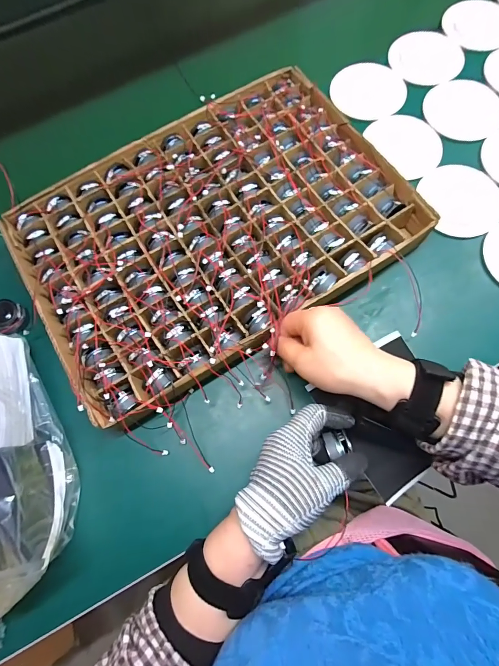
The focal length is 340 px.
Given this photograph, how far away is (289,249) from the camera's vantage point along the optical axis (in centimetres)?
36.7

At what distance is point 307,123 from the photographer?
422mm

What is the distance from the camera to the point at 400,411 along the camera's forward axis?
26.6 centimetres

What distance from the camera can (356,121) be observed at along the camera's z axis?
1.551ft

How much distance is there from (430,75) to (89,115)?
533mm

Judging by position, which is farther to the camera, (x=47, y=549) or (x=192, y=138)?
(x=192, y=138)

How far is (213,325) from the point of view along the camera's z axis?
34.6cm

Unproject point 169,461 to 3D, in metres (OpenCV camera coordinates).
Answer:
(-0.082, 0.134, 0.346)

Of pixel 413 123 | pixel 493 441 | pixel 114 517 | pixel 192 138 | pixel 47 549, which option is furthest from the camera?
pixel 413 123

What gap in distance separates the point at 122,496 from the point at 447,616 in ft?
0.961

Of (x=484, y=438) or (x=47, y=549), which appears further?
(x=47, y=549)

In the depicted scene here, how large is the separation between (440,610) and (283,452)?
0.464 ft

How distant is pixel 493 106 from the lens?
0.465 m

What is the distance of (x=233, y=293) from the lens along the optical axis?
14.08 inches

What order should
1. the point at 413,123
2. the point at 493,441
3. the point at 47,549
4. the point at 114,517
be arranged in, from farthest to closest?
the point at 413,123 → the point at 114,517 → the point at 47,549 → the point at 493,441

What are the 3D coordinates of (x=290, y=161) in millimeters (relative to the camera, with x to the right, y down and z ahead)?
(50, -204, 413)

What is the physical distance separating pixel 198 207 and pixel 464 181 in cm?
33.5

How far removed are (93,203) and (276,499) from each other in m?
0.382

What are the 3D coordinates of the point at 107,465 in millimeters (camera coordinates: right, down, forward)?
(-147, 138, 346)

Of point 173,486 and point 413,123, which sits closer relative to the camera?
point 173,486

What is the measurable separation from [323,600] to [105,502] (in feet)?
0.746

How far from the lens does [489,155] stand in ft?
1.447

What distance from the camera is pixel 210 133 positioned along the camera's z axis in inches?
16.97
